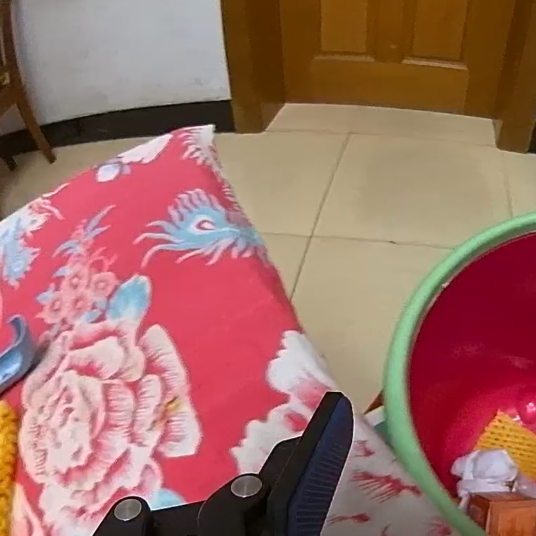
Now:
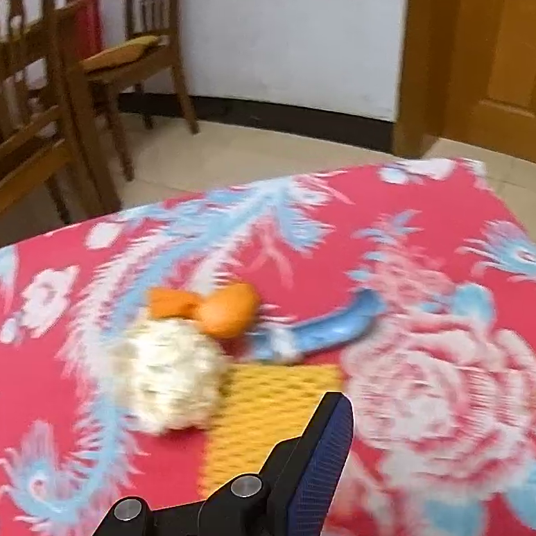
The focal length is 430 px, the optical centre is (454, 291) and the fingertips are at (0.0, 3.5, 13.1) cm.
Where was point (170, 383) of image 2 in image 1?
out of view
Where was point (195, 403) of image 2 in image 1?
out of view
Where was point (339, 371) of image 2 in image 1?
[11, 407]
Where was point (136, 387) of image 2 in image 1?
out of view
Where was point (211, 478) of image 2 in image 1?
out of view
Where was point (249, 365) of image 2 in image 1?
out of view
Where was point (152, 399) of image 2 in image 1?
out of view
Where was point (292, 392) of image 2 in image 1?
out of view
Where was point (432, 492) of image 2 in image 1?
[73, 528]
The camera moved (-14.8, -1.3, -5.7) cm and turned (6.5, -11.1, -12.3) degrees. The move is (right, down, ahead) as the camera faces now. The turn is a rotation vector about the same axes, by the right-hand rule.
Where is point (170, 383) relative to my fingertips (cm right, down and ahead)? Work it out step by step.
Same point in image 1: out of view, so can't triangulate
Estimated depth: about 15.7 cm
Right of the camera: about -12.6 cm
Down from the camera: about 4.1 cm
Offset = (right, down, depth) - fingertips = (-12.6, 4.1, 15.7) - (0.0, 3.5, 13.1) = (-12.6, 0.6, 2.6) cm
Would the fingertips close on that exact spot? no
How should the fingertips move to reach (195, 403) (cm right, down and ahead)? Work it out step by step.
Same point in image 1: out of view, so can't triangulate
Estimated depth: about 16.5 cm
Right of the camera: about -11.7 cm
Down from the camera: about 5.1 cm
Offset = (right, down, depth) - fingertips = (-11.7, 5.1, 16.5) - (0.0, 3.5, 13.1) = (-11.7, 1.6, 3.4) cm
Would the fingertips close on that exact spot? no
